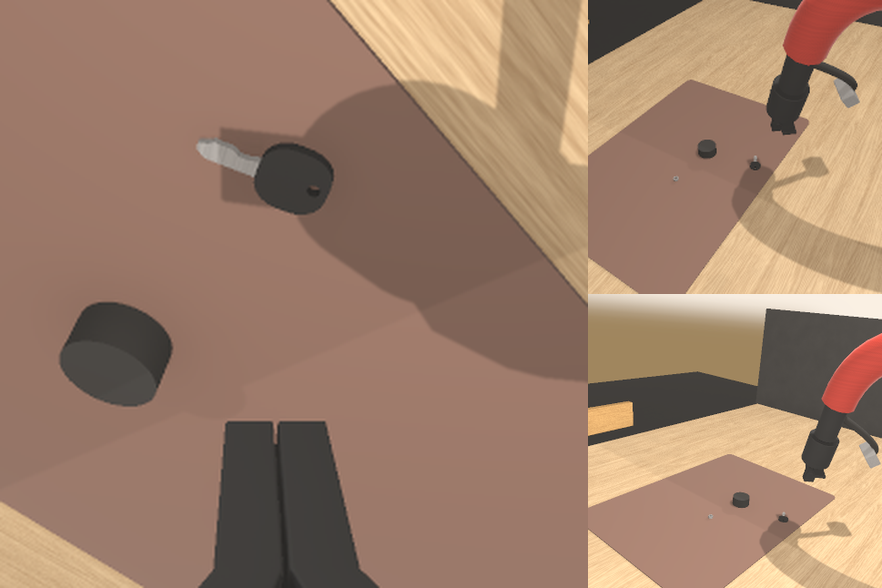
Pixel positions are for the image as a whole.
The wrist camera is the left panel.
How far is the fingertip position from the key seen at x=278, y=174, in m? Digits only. 0.120
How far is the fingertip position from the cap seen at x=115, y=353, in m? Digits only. 0.167
